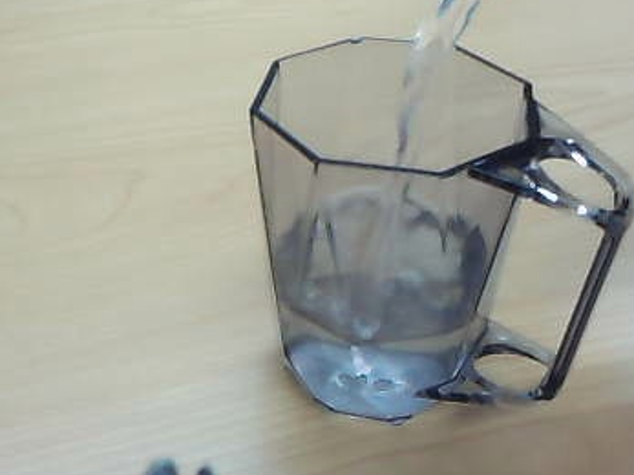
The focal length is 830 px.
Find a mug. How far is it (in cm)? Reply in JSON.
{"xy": [384, 247], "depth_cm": 22.5}
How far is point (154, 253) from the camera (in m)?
0.339
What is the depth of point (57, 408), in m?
0.273
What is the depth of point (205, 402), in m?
0.275
